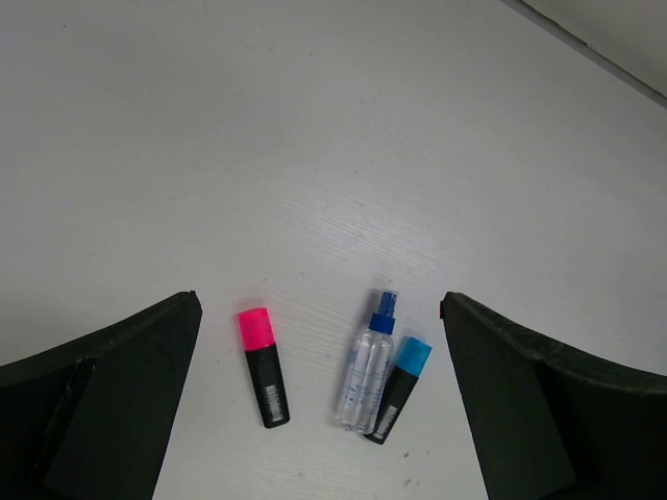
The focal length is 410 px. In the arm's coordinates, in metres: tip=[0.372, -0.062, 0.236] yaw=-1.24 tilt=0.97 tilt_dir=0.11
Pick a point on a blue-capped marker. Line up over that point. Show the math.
Blue-capped marker: pixel (398, 388)
Where the gripper would land: (256, 287)
Offset right in the image ≈ 0.133 m
Offset up in the image ≈ -0.099 m
Image right, in the arm's axes = (cos(yaw), sin(yaw)) = (cos(-1.24), sin(-1.24)) = (0.325, -0.946)
Image up, in the arm's axes = (-sin(yaw), cos(yaw)) = (0.946, 0.325)
Move = offset right × image right + offset up × image up = 0.133 × (0.325, -0.946) + (-0.099) × (0.946, 0.325) = (-0.050, -0.158) m
Target = tip + move = (0.372, -0.062) + (-0.050, -0.158) = (0.322, -0.220) m
Length of the move = √((-0.050)² + (-0.158)²) = 0.166 m
Lined up to begin with (within 0.02 m)? 0.166 ≥ 0.02, so no
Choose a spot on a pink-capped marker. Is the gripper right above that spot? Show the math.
Pink-capped marker: pixel (263, 367)
Where the gripper would land: (256, 287)
Offset right in the image ≈ 0.005 m
Offset up in the image ≈ -0.068 m
Image right, in the arm's axes = (cos(yaw), sin(yaw)) = (cos(-1.24), sin(-1.24)) = (0.325, -0.946)
Image up, in the arm's axes = (-sin(yaw), cos(yaw)) = (0.946, 0.325)
Move = offset right × image right + offset up × image up = 0.005 × (0.325, -0.946) + (-0.068) × (0.946, 0.325) = (-0.063, -0.027) m
Target = tip + move = (0.372, -0.062) + (-0.063, -0.027) = (0.309, -0.089) m
Length of the move = √((-0.063)² + (-0.027)²) = 0.069 m
Lined up (within 0.02 m)? 0.069 ≥ 0.02, so no
